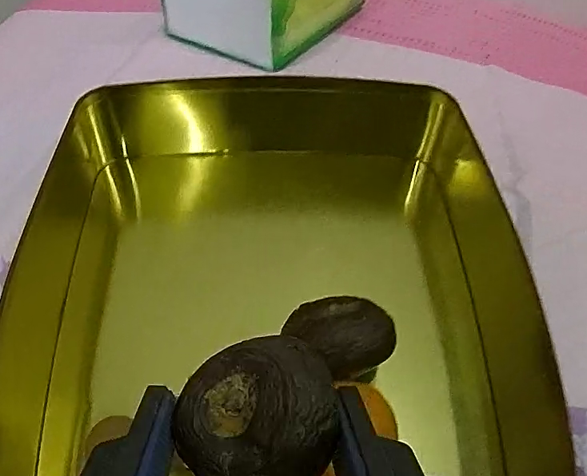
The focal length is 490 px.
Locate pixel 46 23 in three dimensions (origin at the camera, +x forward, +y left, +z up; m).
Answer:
(0.352, 0.203, 0.186)

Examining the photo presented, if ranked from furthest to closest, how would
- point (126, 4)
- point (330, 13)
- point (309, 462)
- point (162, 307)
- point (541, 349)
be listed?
point (126, 4) → point (330, 13) → point (162, 307) → point (541, 349) → point (309, 462)

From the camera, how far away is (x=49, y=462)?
14.8cm

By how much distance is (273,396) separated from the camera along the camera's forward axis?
0.10 m

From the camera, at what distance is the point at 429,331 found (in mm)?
193

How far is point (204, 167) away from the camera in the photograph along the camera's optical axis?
0.24 meters

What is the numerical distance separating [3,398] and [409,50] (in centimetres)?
32.5

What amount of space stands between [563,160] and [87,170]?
266mm

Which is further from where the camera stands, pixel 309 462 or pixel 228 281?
pixel 228 281

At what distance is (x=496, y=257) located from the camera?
0.18 m

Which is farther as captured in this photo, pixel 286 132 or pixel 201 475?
pixel 286 132

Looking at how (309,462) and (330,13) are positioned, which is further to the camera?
(330,13)

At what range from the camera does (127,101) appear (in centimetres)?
21.2

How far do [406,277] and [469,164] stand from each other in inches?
2.20

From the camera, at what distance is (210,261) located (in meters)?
0.21

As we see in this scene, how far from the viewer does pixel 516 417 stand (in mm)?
154

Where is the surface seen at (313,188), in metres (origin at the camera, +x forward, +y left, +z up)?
(0.235, -0.009, 0.023)

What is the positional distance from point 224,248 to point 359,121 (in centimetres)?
8.9

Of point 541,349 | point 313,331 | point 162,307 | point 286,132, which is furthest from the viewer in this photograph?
point 286,132

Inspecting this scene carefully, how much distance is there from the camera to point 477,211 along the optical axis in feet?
0.64

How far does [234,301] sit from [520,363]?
112mm

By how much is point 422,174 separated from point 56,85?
237mm

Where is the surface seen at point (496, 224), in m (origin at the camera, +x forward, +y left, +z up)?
(0.178, -0.078, 0.006)
